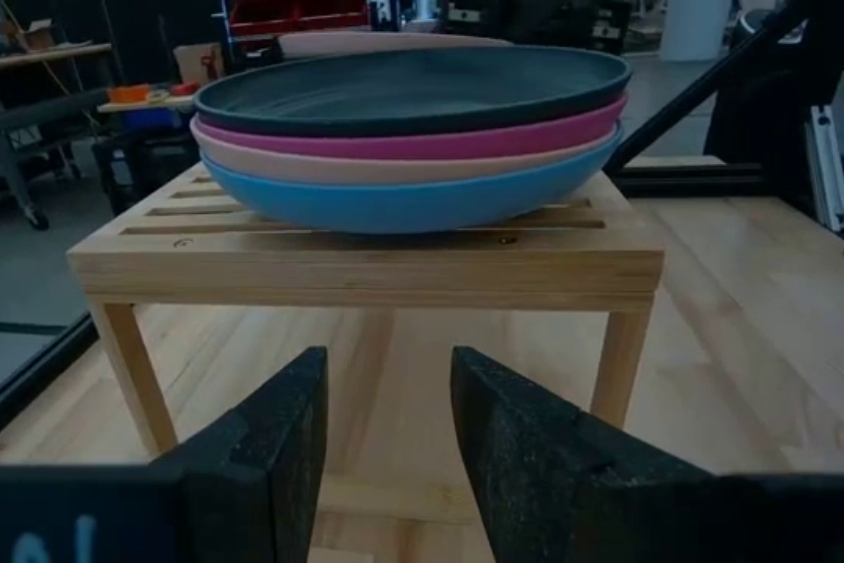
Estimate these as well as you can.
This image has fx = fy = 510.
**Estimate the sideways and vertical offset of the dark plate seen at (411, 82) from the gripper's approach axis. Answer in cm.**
right 2.2; up 6.7

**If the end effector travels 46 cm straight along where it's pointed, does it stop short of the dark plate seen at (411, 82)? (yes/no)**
No.

